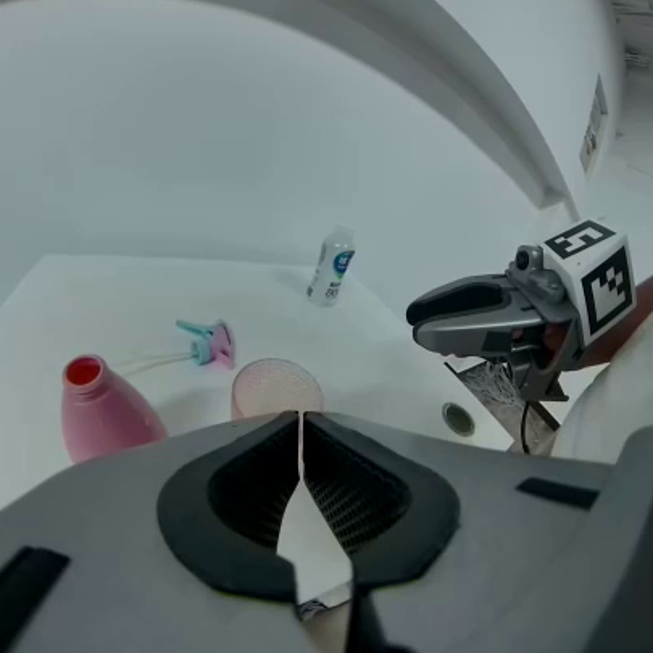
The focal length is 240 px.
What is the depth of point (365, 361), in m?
0.41
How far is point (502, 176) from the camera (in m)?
0.85
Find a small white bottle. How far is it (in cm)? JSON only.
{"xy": [337, 247], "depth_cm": 46.9}
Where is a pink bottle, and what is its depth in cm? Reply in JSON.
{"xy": [108, 416], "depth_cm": 11.4}
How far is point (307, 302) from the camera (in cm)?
52.8
